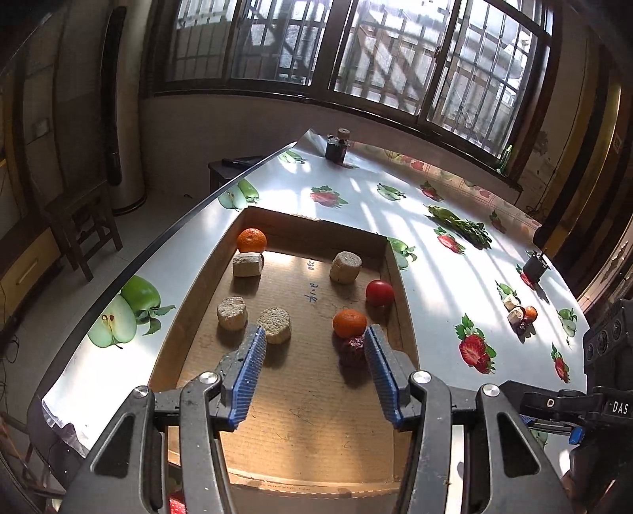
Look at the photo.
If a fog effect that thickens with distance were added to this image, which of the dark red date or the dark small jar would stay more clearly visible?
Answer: the dark red date
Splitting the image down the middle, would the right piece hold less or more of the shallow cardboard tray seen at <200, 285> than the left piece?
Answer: less
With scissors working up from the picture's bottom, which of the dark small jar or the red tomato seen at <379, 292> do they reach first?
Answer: the red tomato
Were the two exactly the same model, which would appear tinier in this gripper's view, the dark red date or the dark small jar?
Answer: the dark small jar
